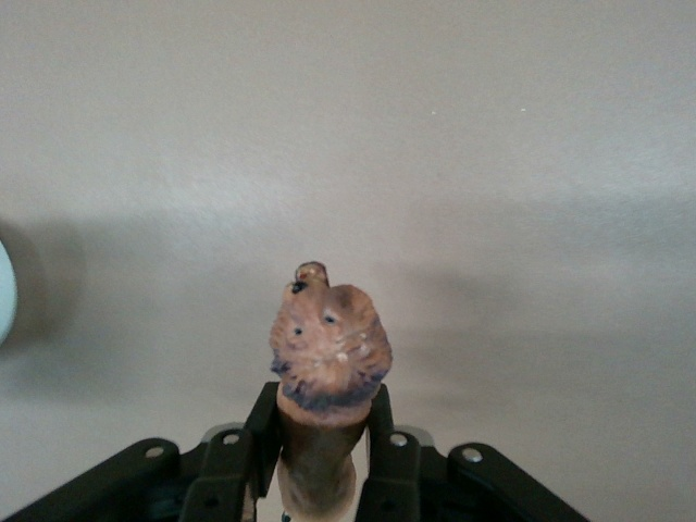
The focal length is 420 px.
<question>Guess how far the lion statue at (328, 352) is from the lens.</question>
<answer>Approximately 0.096 m.</answer>
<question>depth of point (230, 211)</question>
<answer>Approximately 0.255 m.</answer>
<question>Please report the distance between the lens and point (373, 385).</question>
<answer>Approximately 0.102 m.</answer>
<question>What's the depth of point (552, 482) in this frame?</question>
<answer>Approximately 0.246 m.</answer>
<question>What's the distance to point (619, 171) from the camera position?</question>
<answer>Approximately 0.220 m.</answer>
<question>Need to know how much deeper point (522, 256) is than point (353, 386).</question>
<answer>Approximately 0.134 m.</answer>
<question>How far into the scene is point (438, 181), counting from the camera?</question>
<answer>Approximately 0.234 m.</answer>
